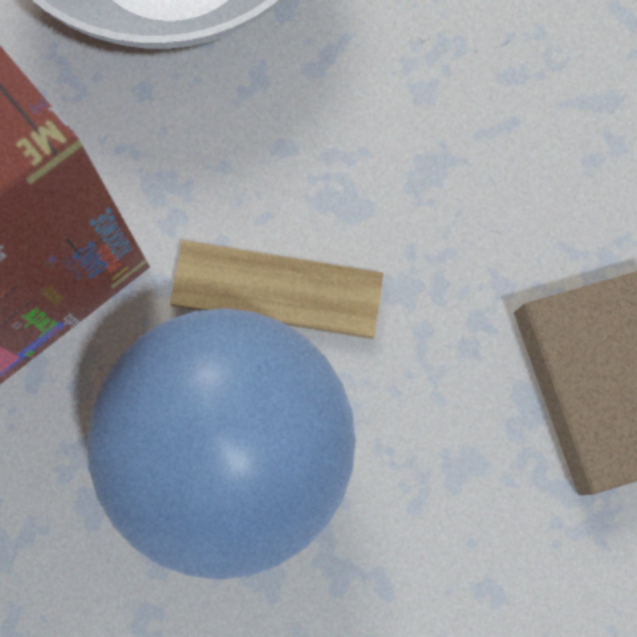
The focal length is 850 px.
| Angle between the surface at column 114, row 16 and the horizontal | 42° |
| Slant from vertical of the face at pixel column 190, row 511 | 54° |
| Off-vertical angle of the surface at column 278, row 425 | 67° |
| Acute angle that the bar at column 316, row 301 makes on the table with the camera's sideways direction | 9° |
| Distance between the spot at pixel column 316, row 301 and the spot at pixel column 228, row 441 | 8 centimeters |
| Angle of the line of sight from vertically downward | 12° |
